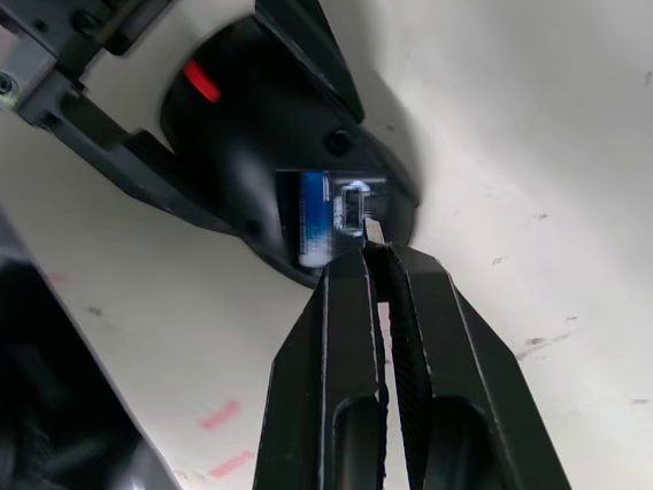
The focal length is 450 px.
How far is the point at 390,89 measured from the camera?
0.540 ft

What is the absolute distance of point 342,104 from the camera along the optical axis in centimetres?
14.6

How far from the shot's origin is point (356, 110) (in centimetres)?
14.8

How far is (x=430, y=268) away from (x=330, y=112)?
80 mm

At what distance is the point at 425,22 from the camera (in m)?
0.159

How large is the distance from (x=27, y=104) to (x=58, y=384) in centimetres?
24.3

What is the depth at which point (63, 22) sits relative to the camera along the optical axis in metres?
0.114

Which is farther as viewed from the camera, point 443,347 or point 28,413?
point 28,413

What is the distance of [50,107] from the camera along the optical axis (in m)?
0.129

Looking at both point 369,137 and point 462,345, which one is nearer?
point 462,345

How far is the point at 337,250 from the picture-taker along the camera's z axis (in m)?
0.153

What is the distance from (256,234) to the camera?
15.4 cm

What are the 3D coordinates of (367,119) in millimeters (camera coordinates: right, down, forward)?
(15, -47, 167)

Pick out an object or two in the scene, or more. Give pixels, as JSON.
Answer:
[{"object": "receiver", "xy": [370, 229]}]

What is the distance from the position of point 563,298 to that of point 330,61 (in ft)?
0.371

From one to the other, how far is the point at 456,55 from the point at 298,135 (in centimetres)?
6.5

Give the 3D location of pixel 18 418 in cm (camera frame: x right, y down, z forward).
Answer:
(-19.0, 10.7, 28.2)

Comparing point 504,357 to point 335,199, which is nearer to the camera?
point 504,357
